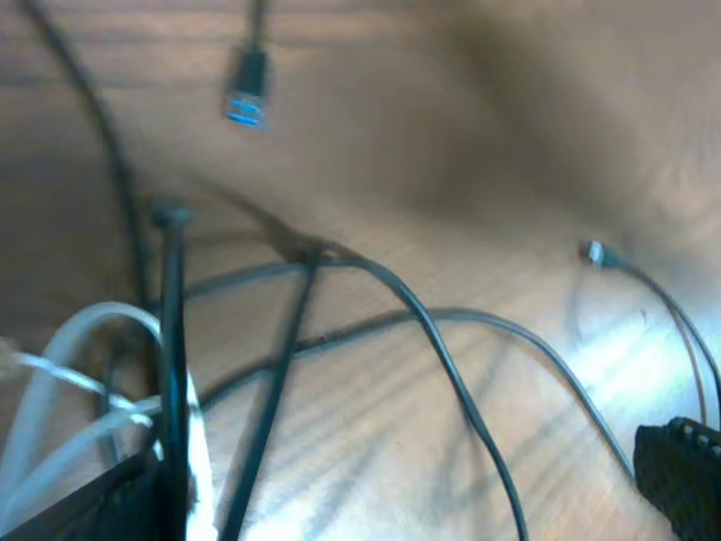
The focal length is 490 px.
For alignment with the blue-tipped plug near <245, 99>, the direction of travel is left.
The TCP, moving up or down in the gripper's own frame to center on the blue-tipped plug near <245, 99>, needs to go 45 mm up.
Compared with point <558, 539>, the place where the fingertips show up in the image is higher.
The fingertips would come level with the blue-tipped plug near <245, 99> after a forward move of 168 mm.
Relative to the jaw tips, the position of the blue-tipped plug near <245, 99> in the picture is higher.
